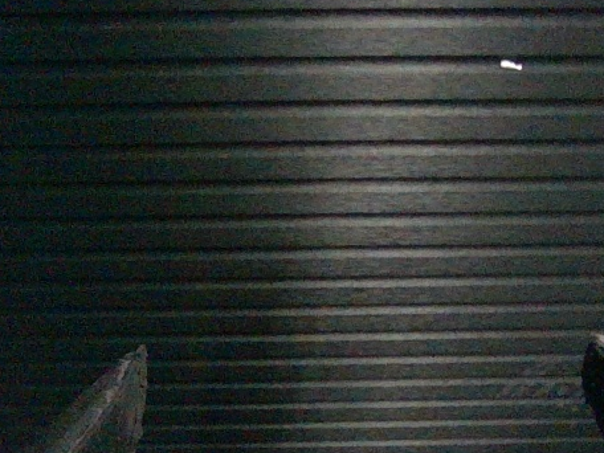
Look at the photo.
distance from camera to the panel located at x=339, y=182? Tell me briefly. Answer: 0.30 meters, roughly.
distance from camera to the spot at x=57, y=247? Tell me briefly. Answer: 0.31 meters, roughly.
distance from camera to the spot at x=237, y=166? Tell me briefly. Answer: 0.29 meters, roughly.
distance from camera to the spot at x=501, y=294? Tell me briefly. Answer: 0.34 meters, roughly.
distance from camera to the spot at x=101, y=351? Tell me briefly. Answer: 0.35 meters, roughly.
distance from camera to the spot at x=244, y=122? Tell me briefly. Answer: 0.28 meters, roughly.
Need depth of the spot at x=317, y=290 from the camera. Tell me briefly. Answer: 0.34 meters from the camera.
Depth estimate for the spot at x=366, y=347, please. Tell me briefly. Answer: Estimated at 0.36 meters.
